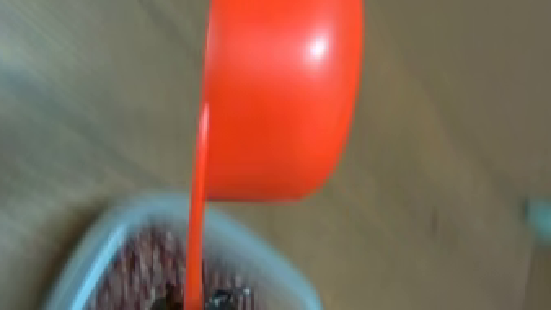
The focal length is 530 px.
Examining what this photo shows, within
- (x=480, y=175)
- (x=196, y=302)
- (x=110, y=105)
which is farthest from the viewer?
(x=480, y=175)

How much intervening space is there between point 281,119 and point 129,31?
245mm

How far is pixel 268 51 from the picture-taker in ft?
0.316

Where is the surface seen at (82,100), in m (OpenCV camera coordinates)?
(-0.111, -0.031, 0.293)

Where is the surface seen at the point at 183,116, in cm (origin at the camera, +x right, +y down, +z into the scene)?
(-6.1, -2.5, 34.2)

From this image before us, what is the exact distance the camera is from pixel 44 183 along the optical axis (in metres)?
0.276

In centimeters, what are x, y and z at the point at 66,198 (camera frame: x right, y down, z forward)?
(-11.7, 2.4, 28.5)

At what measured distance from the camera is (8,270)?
26.2 cm

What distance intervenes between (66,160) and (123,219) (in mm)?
78

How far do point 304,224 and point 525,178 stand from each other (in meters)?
0.341

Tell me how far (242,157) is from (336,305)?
1.170 feet

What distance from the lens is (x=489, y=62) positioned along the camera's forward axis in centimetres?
50.4

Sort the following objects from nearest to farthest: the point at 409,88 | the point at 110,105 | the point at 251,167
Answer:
the point at 251,167
the point at 110,105
the point at 409,88

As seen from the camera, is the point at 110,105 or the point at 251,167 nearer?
the point at 251,167

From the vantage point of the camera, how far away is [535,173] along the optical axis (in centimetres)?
62.3

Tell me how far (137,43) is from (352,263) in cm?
25.3

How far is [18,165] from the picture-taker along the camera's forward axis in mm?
267

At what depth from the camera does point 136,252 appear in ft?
0.897

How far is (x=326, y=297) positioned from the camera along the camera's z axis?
42.6cm

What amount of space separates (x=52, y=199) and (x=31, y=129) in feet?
0.132

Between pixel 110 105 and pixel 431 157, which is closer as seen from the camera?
pixel 110 105

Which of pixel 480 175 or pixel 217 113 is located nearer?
pixel 217 113

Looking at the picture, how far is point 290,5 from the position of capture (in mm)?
98
